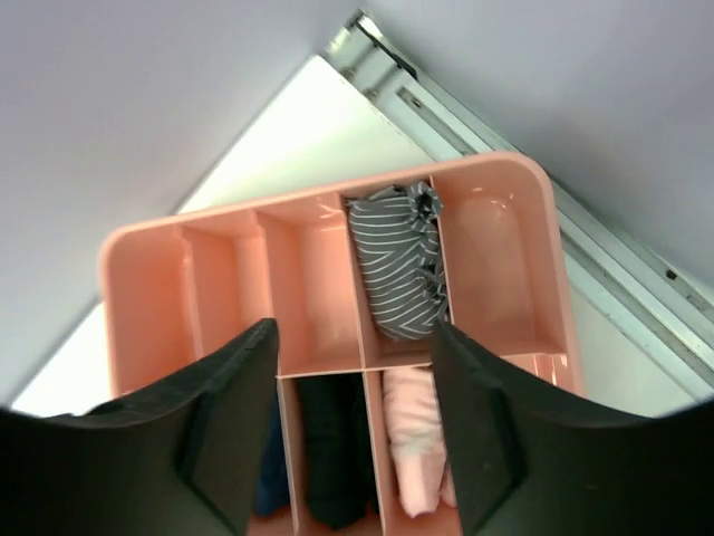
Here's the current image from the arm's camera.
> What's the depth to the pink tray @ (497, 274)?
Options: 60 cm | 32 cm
32 cm
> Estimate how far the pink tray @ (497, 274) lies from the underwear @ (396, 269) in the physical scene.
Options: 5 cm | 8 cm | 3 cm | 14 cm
8 cm
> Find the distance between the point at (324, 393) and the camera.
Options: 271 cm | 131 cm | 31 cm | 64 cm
31 cm
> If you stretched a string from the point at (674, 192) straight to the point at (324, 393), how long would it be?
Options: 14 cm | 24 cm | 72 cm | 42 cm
24 cm
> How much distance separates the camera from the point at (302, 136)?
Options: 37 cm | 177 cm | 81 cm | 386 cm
37 cm
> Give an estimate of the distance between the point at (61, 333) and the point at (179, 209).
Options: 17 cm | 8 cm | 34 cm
17 cm
